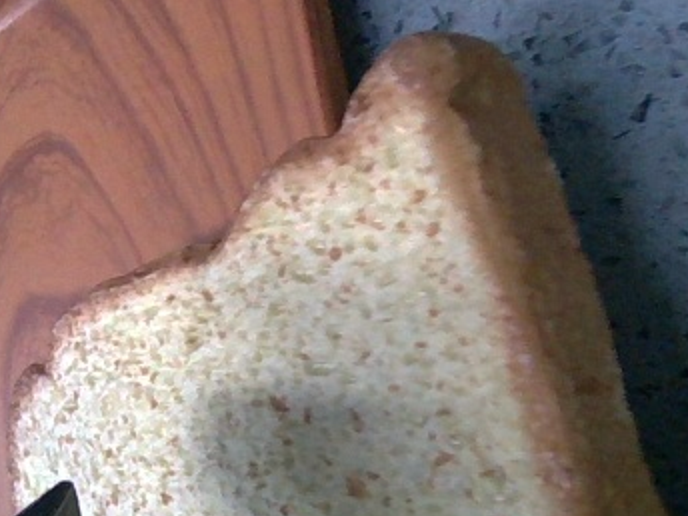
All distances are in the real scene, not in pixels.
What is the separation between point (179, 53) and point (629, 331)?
9.5 cm

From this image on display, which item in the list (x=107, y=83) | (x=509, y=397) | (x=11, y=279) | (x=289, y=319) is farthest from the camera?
(x=11, y=279)

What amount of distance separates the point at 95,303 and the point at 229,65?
4.8 cm

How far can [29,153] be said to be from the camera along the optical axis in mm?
183

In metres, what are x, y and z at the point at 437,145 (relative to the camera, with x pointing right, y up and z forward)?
(0.009, 0.011, 0.080)

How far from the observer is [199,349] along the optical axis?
0.11m

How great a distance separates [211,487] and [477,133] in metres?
0.06

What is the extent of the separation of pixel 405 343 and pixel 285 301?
0.74 inches

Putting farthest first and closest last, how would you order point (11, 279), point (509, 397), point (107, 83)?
1. point (11, 279)
2. point (107, 83)
3. point (509, 397)

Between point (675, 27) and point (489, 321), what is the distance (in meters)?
0.05

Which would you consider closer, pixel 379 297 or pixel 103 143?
pixel 379 297

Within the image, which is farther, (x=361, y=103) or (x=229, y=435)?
(x=229, y=435)

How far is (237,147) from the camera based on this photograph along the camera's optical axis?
14.4 centimetres

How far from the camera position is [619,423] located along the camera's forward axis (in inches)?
3.20

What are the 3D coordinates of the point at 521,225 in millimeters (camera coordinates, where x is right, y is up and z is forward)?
(17, 3, 80)

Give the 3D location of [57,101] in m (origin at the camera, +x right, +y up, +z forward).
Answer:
(-0.063, 0.034, 0.176)

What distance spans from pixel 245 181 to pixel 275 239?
0.156 feet

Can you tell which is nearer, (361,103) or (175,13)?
(361,103)

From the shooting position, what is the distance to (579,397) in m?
0.08

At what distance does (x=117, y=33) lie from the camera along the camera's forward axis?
0.16m

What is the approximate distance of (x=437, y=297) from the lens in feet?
0.27

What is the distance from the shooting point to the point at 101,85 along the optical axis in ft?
0.55

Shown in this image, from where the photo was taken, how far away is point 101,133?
0.17 metres
